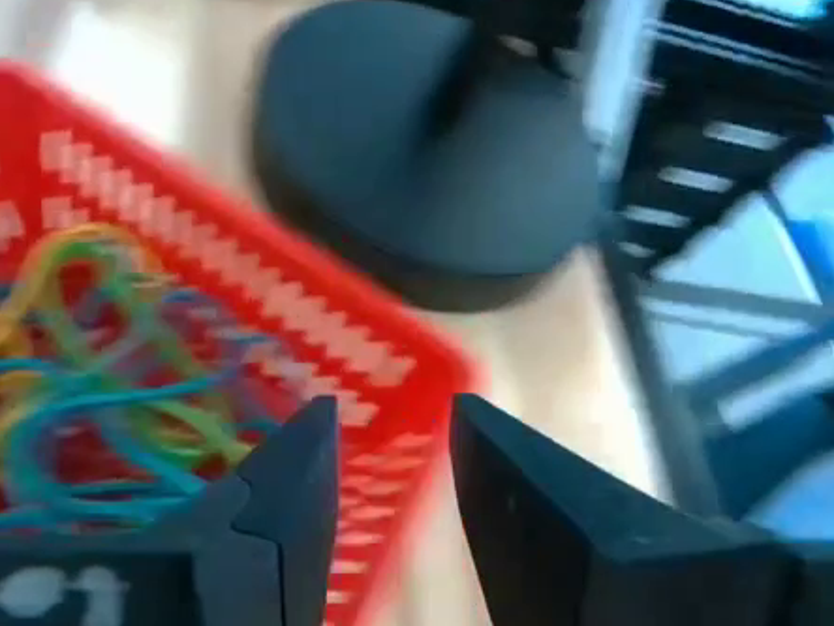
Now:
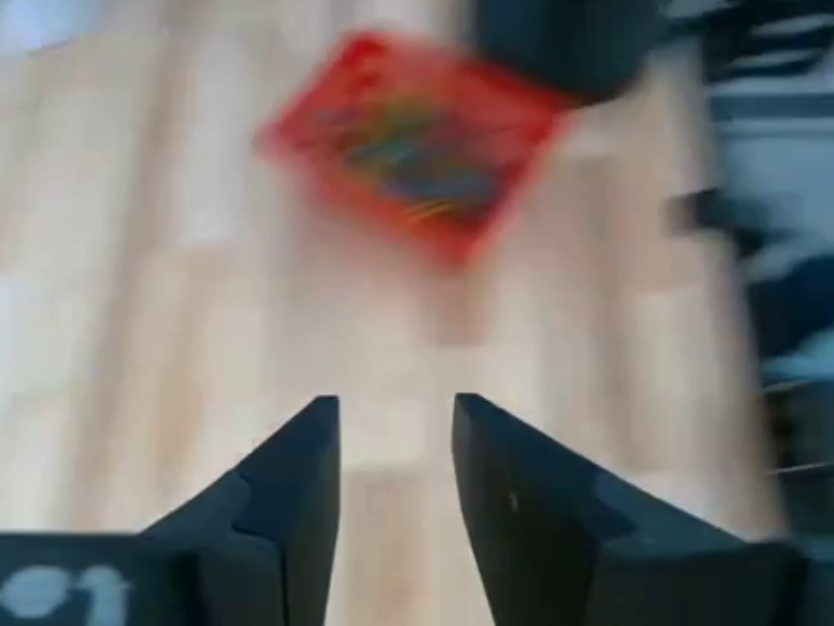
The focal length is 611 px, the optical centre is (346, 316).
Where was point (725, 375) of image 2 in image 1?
out of view
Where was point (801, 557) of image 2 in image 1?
on the gripper
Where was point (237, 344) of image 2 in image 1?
out of view
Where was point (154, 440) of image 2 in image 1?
out of view
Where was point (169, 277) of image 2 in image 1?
out of view
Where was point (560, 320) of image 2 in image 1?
out of view
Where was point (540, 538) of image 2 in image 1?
on the gripper
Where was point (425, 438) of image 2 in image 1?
out of view
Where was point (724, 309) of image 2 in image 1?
out of view
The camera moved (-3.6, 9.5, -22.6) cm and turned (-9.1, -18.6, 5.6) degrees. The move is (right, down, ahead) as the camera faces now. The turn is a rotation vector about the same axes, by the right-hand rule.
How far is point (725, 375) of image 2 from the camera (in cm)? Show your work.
Match in image 1: out of view, so can't triangulate
Depth by eye ≈ 35.3 cm
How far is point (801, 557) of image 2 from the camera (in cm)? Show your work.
Match in image 1: it moves with the camera, so can't triangulate
Depth by eye ≈ 3.7 cm
